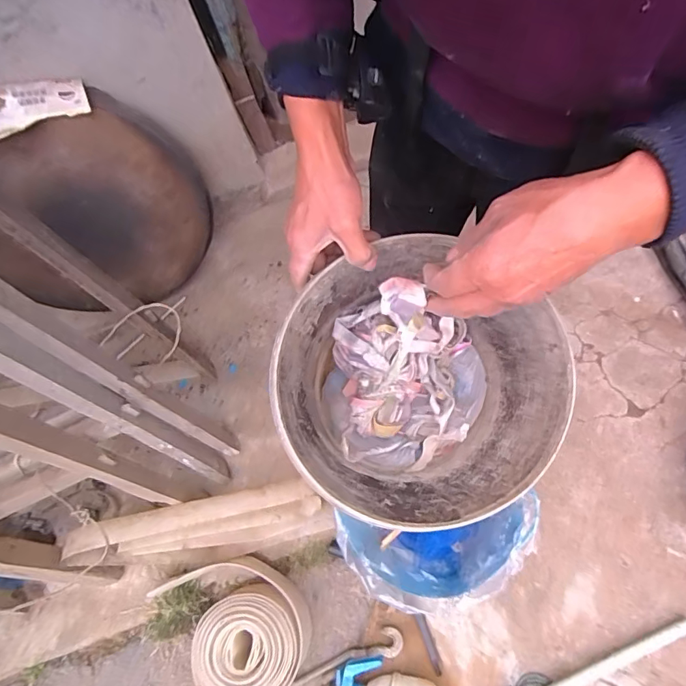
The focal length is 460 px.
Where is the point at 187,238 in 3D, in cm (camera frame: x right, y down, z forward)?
(-40.2, -27.3, 125.6)

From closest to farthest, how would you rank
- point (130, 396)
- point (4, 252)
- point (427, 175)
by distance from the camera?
point (427, 175), point (130, 396), point (4, 252)

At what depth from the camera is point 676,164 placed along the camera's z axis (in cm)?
26.1

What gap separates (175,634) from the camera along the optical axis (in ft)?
3.688

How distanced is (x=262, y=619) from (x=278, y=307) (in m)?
0.803

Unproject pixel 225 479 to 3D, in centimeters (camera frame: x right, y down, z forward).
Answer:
(-30.5, 35.9, 121.8)

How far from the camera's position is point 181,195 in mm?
1181

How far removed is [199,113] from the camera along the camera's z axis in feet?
3.554

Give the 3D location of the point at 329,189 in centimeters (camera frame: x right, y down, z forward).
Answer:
(-1.0, -13.4, 41.6)

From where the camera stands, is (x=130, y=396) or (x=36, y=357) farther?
(x=130, y=396)

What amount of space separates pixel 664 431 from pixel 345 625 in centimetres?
98.4

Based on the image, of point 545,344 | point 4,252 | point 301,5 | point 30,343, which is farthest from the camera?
point 4,252

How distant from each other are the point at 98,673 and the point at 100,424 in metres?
0.678

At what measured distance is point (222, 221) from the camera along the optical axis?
1.428m

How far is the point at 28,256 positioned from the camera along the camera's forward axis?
3.776 ft

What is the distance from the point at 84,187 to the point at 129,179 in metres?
0.094

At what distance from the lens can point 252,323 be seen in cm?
136.7

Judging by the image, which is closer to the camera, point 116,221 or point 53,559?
point 53,559

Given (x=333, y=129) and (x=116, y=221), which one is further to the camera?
(x=116, y=221)

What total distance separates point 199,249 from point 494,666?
51.45 inches

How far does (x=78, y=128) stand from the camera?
99.0cm

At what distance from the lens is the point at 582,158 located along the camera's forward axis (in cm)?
42.7

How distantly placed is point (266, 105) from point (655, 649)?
1732 millimetres
